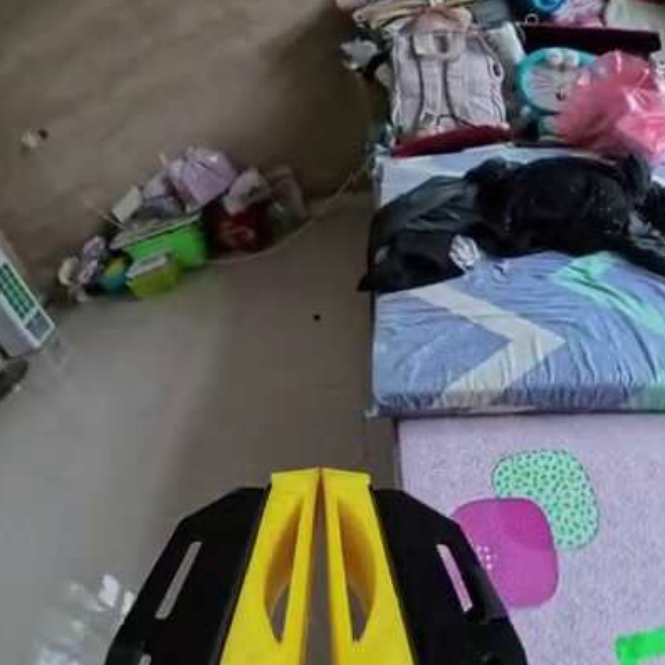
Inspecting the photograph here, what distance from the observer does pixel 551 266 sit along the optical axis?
32.18 inches

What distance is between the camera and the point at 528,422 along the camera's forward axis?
61.8 centimetres

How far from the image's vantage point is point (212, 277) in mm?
2459

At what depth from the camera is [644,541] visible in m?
0.454

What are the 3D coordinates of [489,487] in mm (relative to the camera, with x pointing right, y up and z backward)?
(197, -182, -546)

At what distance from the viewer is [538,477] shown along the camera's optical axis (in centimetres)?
54.6

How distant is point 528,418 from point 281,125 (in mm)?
2276

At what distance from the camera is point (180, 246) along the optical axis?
2.400 m

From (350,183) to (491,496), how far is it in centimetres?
231.7

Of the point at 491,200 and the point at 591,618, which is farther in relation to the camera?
the point at 491,200

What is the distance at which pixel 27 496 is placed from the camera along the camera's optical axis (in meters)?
1.532

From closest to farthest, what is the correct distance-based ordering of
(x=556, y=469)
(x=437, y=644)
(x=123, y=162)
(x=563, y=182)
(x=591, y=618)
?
(x=437, y=644) < (x=591, y=618) < (x=556, y=469) < (x=563, y=182) < (x=123, y=162)

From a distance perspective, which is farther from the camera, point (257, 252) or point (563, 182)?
point (257, 252)

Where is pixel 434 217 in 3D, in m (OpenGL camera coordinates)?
(0.201, 0.237, -0.960)

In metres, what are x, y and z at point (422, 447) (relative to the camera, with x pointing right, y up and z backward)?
(0.121, -0.148, -0.613)

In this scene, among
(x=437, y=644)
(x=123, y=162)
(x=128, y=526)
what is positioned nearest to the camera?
(x=437, y=644)

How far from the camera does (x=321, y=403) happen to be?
1603 mm

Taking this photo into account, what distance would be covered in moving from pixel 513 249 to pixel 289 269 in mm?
1598

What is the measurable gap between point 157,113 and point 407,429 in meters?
2.411

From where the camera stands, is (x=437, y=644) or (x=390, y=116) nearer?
(x=437, y=644)

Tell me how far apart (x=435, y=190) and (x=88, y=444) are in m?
1.532

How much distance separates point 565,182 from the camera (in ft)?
2.933

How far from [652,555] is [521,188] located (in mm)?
715
